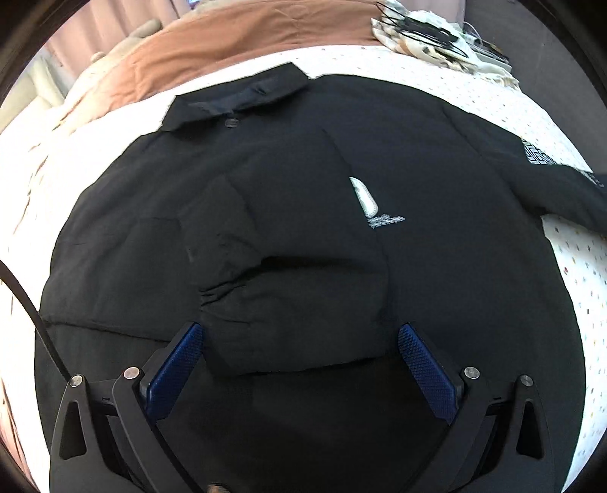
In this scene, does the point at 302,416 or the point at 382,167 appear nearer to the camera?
the point at 302,416

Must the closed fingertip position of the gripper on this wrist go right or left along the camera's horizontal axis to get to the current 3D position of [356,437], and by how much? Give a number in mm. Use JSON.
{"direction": "right", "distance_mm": 27}

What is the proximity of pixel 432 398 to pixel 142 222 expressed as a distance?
0.658 feet

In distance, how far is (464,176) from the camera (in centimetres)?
14.0

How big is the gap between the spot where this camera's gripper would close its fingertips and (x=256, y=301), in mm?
30

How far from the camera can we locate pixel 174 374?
0.08 meters

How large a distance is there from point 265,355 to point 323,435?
53mm

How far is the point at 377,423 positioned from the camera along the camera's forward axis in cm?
9.7

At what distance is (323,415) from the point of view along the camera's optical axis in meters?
0.10

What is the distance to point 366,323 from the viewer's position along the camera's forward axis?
10.9 centimetres

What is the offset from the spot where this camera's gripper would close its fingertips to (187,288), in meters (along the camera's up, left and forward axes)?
(0.017, 0.067, 0.001)

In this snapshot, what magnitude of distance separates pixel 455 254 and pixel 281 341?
0.11 metres

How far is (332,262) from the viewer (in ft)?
0.39

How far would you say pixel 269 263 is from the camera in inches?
4.82

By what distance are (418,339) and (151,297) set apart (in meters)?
0.15

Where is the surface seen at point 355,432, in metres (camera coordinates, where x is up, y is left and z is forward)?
(-0.090, -0.028, 0.096)

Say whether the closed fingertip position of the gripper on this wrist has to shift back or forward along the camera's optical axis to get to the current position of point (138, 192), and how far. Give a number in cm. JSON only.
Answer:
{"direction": "forward", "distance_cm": 3.2}

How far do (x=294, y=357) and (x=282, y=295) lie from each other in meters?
0.03

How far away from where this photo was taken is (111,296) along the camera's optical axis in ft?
0.43

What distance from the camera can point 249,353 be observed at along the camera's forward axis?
4.32 inches

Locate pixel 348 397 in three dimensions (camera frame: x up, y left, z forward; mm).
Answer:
(-71, -24, 105)

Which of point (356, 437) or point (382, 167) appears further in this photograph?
point (382, 167)

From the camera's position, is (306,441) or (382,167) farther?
(382,167)

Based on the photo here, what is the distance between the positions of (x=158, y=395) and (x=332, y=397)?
3.18 inches

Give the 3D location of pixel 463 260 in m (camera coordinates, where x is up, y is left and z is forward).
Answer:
(-0.003, -0.098, 0.122)
